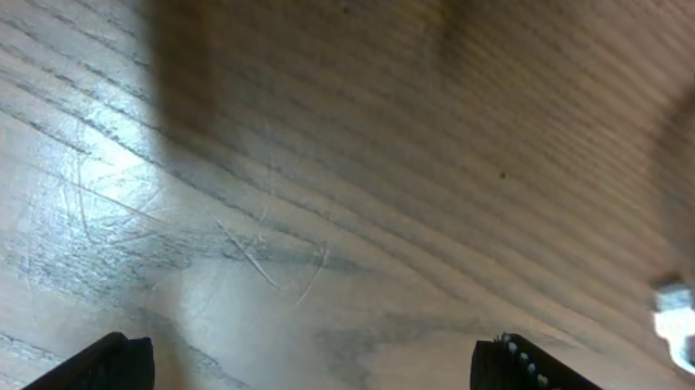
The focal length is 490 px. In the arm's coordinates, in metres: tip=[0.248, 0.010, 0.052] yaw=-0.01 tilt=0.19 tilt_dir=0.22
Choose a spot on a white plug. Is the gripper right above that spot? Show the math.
White plug: pixel (677, 320)
Where the gripper would land: (275, 216)
Gap right in the picture ≈ 0.173 m
Gap up in the picture ≈ -0.062 m
Picture right, in the arm's axes = (cos(yaw), sin(yaw)) = (cos(-0.01), sin(-0.01)) = (1.000, -0.010)
Picture up, in the arm's axes = (-sin(yaw), cos(yaw)) = (0.010, 1.000)
Move = gap right × picture right + gap up × picture up = 0.173 × (1.000, -0.010) + (-0.062) × (0.010, 1.000) = (0.172, -0.064) m
Target = tip + move = (0.248, 0.010) + (0.172, -0.064) = (0.420, -0.054) m
Distance to move = √(0.172² + (-0.064)²) = 0.184 m
Lined up (within 0.02 m)? 0.184 ≥ 0.02, so no
